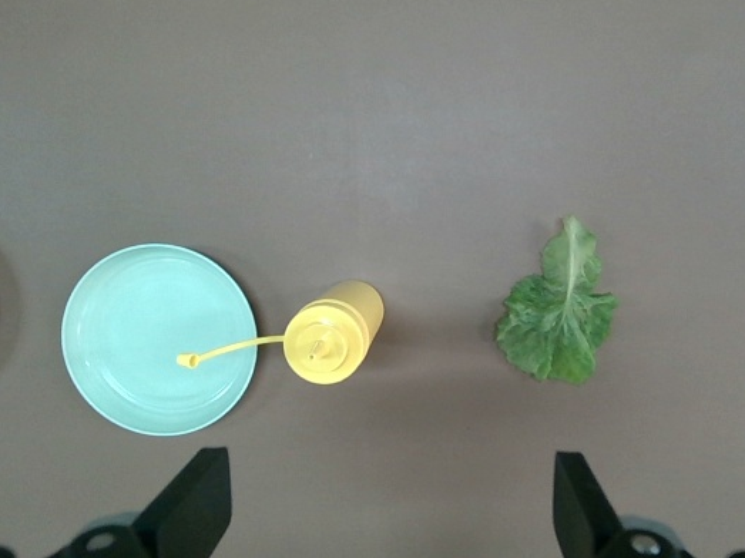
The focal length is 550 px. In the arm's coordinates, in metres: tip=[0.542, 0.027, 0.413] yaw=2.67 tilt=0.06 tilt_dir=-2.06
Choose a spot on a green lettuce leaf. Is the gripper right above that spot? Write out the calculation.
Green lettuce leaf: pixel (551, 328)
Going straight down, the gripper lands at: (419, 300)
Error right in the image ≈ 0.135 m
Error up in the image ≈ -0.028 m
Image right, in the arm's axes = (cos(yaw), sin(yaw)) = (cos(2.67), sin(2.67)) = (-0.891, 0.454)
Image up, in the arm's axes = (-sin(yaw), cos(yaw)) = (-0.454, -0.891)
Move = error right · image right + error up · image up = 0.135 · (-0.891, 0.454) + (-0.028) · (-0.454, -0.891) = (-0.108, 0.086) m
Goal = tip + move = (0.542, 0.027) + (-0.108, 0.086) = (0.434, 0.113) m
Distance to move = √((-0.108)² + 0.086²) = 0.138 m
Lined up (within 0.02 m)? 0.138 ≥ 0.02, so no
